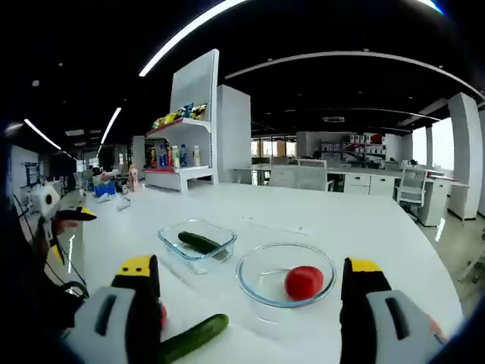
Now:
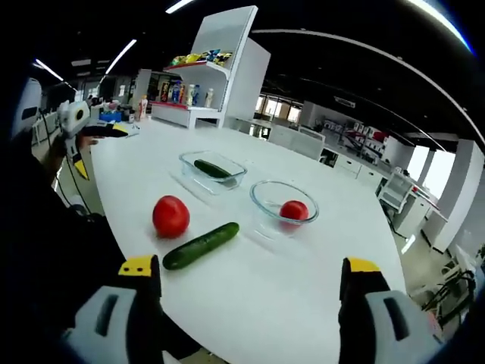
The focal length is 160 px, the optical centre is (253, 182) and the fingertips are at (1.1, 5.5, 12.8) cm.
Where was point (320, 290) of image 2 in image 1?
out of view
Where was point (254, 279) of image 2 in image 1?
out of view
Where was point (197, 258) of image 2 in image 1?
[175, 359]
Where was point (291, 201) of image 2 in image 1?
[297, 268]
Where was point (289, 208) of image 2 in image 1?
[295, 280]
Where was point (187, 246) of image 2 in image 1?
[164, 350]
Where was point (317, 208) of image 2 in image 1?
[334, 267]
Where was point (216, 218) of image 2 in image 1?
[203, 307]
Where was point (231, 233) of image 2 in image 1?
[216, 331]
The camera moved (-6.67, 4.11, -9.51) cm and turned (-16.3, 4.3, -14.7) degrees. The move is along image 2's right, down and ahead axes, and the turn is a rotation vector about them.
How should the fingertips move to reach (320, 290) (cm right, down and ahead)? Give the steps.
In image 1: out of view, so can't triangulate
Estimated depth ≈ 22.1 cm
Right of the camera ≈ 12.2 cm
Down from the camera ≈ 19.4 cm
Offset = (right, down, depth) − fingertips = (12.2, 19.4, 22.1) − (1.1, 5.5, 12.8) = (11.1, 13.9, 9.3) cm
Would the fingertips close on that exact spot? no
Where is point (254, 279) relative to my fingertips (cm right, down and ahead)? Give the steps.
In image 1: out of view, so can't triangulate
Estimated depth ≈ 22.7 cm
Right of the camera ≈ 0.2 cm
Down from the camera ≈ 15.8 cm
Offset = (right, down, depth) − fingertips = (0.2, 15.8, 22.7) − (1.1, 5.5, 12.8) = (-0.9, 10.3, 9.9) cm
Would the fingertips close on that exact spot? no
